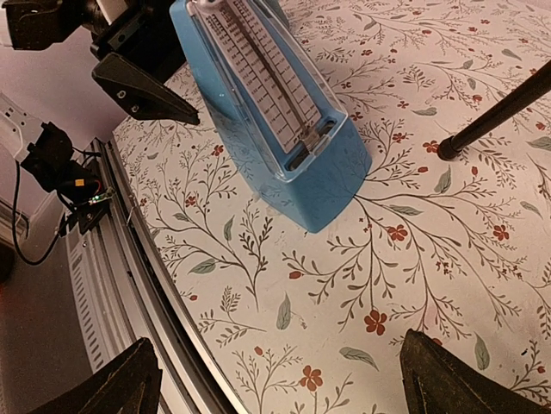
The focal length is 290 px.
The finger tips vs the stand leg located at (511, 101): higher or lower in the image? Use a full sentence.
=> In the image, the finger tips appear lower than the stand leg located at (511, 101).
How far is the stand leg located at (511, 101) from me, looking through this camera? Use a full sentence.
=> The picture puts the stand leg located at (511, 101) at a depth of 13.1 cm.
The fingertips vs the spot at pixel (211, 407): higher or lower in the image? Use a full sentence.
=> In the image, the fingertips appear higher than the spot at pixel (211, 407).
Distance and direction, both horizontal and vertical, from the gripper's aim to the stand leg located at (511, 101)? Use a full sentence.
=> In its own frame, the gripper should go toward the stand leg located at (511, 101) by 14.3 cm right and 8.8 cm up.
